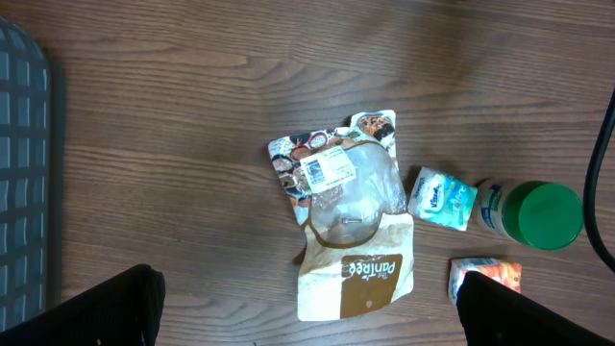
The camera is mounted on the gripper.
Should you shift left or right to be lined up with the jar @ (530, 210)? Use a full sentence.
To center on the jar @ (530, 210), the arm must translate right.
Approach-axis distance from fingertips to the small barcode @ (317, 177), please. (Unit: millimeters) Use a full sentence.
Ignoring sideways offset, the small barcode @ (317, 177) is ahead of the fingertips along the gripper's pointing direction by 211 mm.
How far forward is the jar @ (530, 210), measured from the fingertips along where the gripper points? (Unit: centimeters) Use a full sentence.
The forward offset of the jar @ (530, 210) from the gripper's fingertips along the gripper's pointing direction is 17.8 cm.
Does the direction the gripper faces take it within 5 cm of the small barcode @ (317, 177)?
no
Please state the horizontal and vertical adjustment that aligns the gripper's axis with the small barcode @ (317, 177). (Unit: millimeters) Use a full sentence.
In the tool frame, pointing the fingers straight at the small barcode @ (317, 177) calls for a shift of 9 mm right and 70 mm down.
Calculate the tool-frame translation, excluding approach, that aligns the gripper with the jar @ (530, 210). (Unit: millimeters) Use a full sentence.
The alignment correction needed for the jar @ (530, 210) in the gripper's own frame is 211 mm right and 89 mm down.
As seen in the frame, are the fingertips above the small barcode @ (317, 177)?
No.
